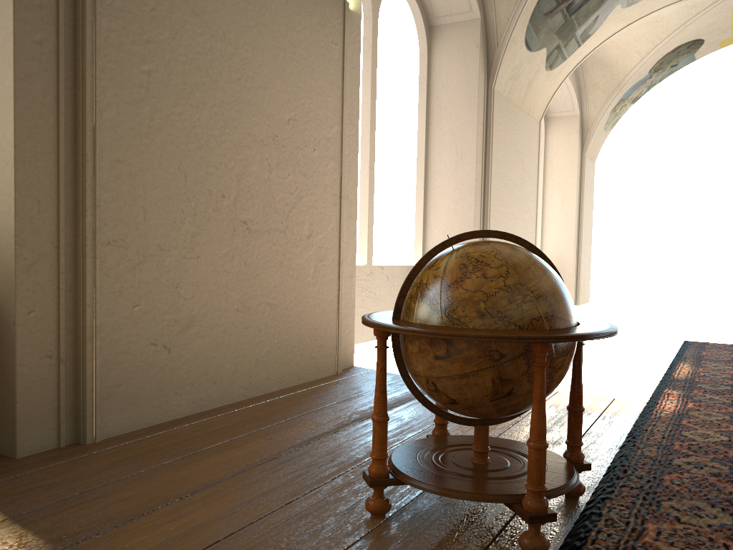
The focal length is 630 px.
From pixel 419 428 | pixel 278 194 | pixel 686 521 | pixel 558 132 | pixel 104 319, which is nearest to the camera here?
pixel 686 521

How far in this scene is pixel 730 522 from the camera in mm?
3127

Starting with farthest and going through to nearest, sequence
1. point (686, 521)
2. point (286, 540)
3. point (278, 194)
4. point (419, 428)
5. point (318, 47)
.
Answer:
point (318, 47) → point (278, 194) → point (419, 428) → point (686, 521) → point (286, 540)

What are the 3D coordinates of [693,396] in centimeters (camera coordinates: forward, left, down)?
(604, -311, 103)

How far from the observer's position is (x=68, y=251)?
4145 millimetres

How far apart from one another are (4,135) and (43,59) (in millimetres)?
538

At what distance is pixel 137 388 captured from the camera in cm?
457

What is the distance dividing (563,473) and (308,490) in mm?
1354

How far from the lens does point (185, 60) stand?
4.82m

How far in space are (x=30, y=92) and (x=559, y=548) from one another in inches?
153

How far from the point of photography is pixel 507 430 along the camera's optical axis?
483cm

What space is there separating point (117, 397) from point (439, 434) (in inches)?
89.2

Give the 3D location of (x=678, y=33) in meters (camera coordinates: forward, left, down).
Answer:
(15.17, -7.47, -6.08)

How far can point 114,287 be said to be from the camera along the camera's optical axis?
4359mm

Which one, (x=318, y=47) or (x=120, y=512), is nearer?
(x=120, y=512)

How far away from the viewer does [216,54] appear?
16.8ft

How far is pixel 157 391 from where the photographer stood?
4738 mm

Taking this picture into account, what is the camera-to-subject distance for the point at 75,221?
418 centimetres

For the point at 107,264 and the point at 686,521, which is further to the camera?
the point at 107,264

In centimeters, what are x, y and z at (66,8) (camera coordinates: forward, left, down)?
(406, 192, -179)

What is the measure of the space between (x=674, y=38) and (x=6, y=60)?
15798 millimetres

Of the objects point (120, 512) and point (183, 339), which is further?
point (183, 339)

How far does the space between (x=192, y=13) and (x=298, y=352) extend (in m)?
3.15
